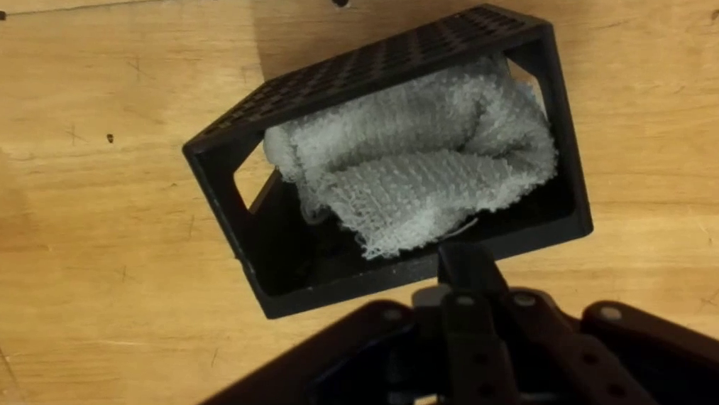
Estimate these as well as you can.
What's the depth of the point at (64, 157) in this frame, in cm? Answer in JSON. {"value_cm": 34.3}
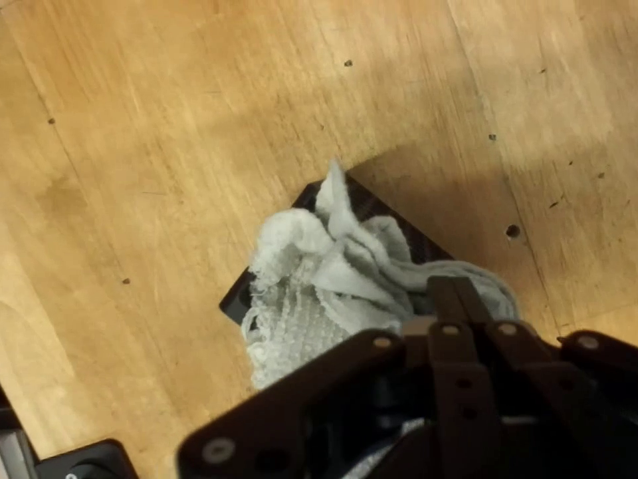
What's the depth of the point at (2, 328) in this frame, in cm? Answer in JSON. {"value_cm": 43.9}
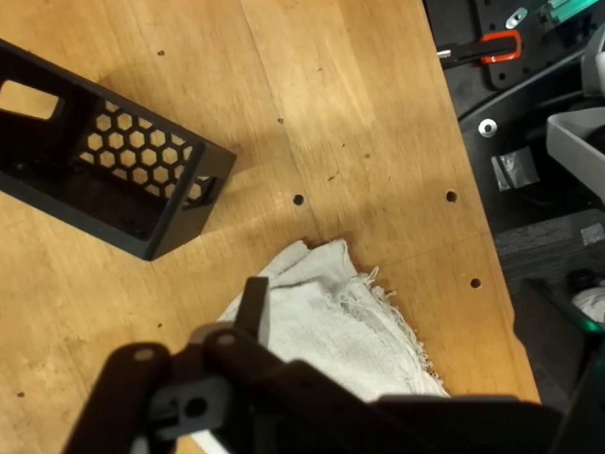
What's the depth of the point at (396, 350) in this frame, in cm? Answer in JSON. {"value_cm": 39.5}
